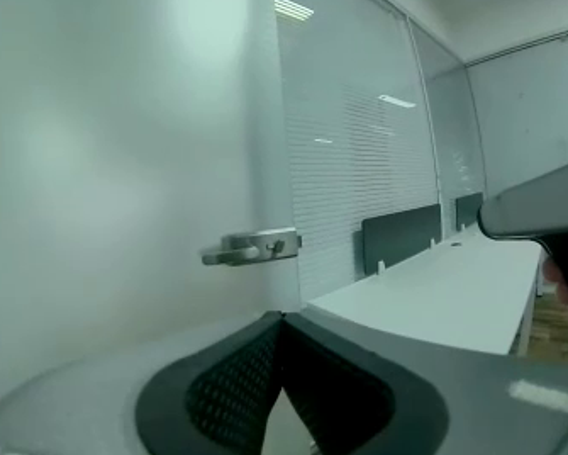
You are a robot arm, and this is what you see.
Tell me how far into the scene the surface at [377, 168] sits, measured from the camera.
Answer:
111.0 cm
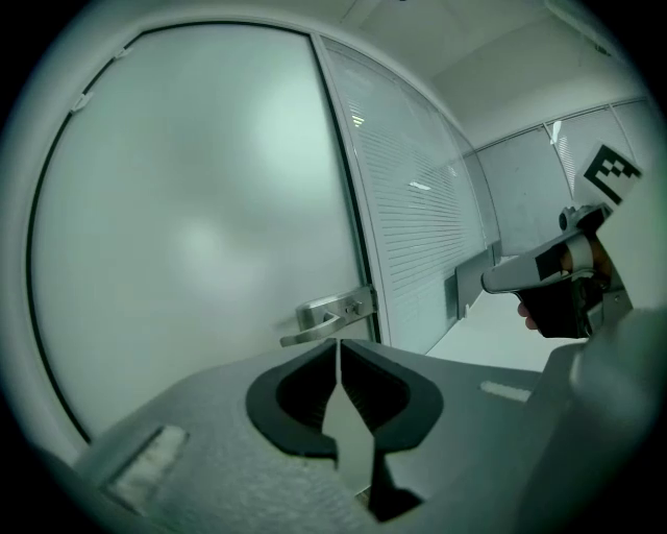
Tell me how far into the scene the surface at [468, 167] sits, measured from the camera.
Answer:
105.4 cm
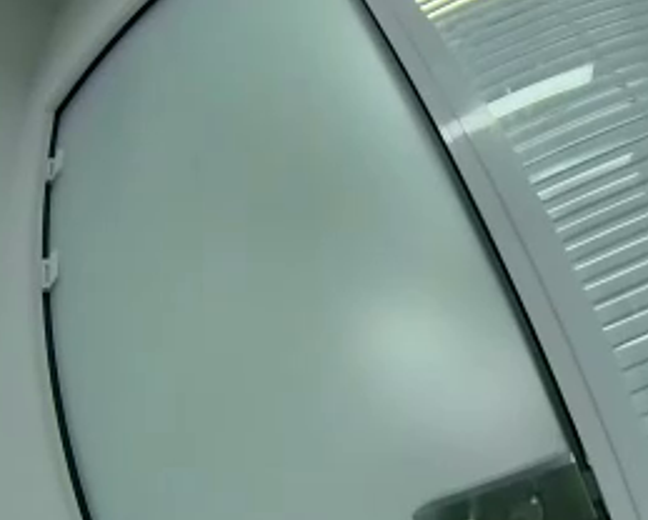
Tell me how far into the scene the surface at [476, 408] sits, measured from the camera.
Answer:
31.4 cm
